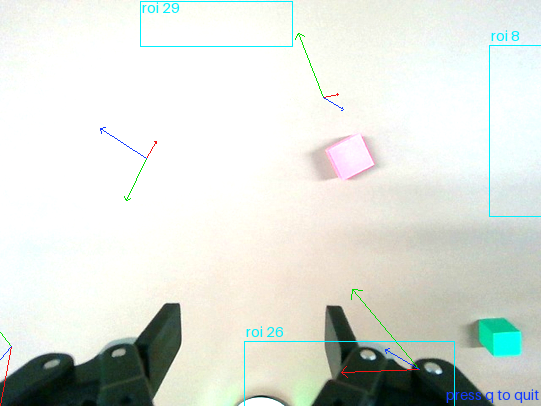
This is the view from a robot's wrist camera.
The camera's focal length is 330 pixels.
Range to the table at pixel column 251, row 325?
69.2 cm
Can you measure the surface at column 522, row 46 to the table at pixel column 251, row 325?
72.3 cm
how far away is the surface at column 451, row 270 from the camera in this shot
64.1 cm
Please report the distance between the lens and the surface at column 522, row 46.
56.1 cm
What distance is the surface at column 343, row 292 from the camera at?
66.6 cm
